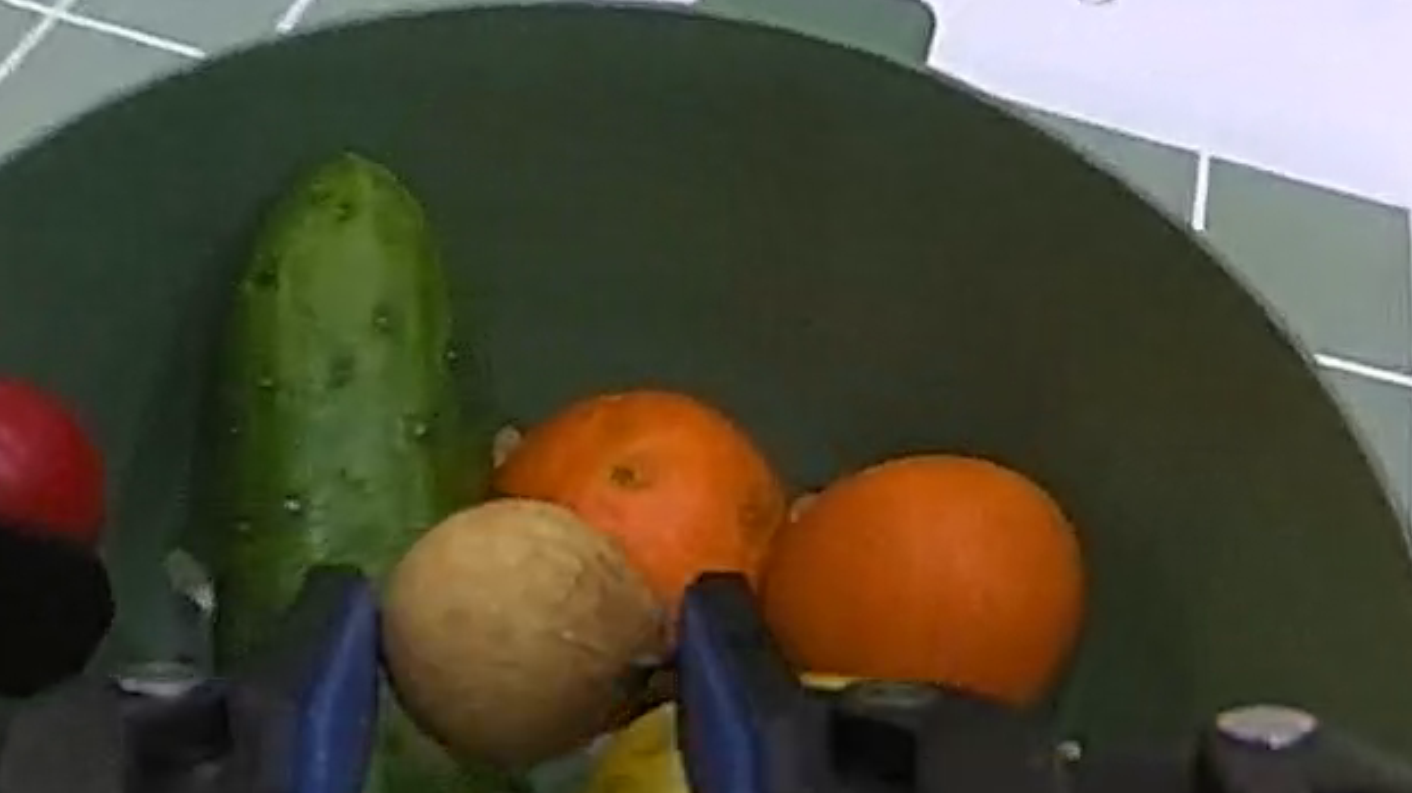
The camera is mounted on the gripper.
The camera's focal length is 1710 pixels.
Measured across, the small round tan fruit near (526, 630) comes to 0.024 m.
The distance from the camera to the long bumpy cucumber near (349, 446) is 0.210 m.
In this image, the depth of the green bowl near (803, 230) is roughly 0.239 m.
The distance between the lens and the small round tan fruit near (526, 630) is 0.142 m.
